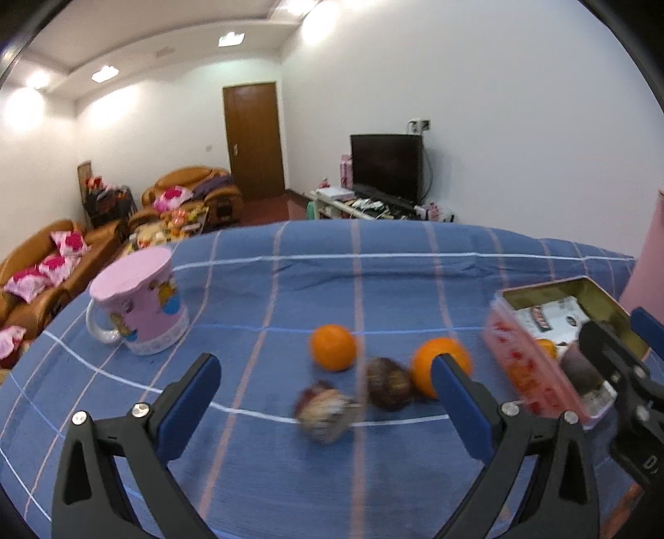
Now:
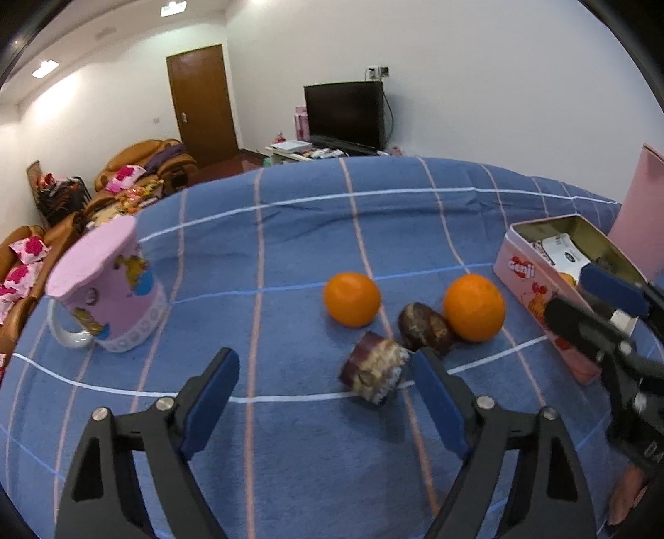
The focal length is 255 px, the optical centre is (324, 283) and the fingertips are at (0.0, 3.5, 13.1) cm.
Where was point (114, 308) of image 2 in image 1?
[144, 319]
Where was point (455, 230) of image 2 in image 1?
[450, 294]
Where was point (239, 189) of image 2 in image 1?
[263, 239]
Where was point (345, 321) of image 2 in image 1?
[325, 365]
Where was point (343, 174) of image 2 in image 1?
[351, 237]
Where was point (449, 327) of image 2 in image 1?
[412, 382]
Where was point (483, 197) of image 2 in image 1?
[484, 262]
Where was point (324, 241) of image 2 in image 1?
[326, 295]
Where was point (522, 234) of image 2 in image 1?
[513, 300]
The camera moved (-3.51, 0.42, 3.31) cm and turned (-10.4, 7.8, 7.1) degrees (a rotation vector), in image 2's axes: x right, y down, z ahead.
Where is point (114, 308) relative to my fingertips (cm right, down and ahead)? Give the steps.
Match in image 1: (144, 319)
Lens distortion: too large to triangulate
Estimated depth ≈ 14.0 cm
Right of the camera ≈ -15.6 cm
Down from the camera ≈ 1.9 cm
From the fingertips = (right, down, depth) − fingertips = (-15.6, 1.9, 14.0) − (0.0, 3.5, 13.1) = (-15.6, -1.6, 0.9) cm
Between the fingers? no
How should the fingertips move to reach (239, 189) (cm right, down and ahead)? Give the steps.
Match in image 1: (263, 239)
Lens distortion: too large to triangulate
Estimated depth ≈ 23.9 cm
Right of the camera ≈ -8.8 cm
Down from the camera ≈ -9.7 cm
From the fingertips = (right, down, depth) − fingertips = (-8.8, -9.7, 23.9) − (0.0, 3.5, 13.1) = (-8.8, -13.2, 10.8) cm
Between the fingers? no
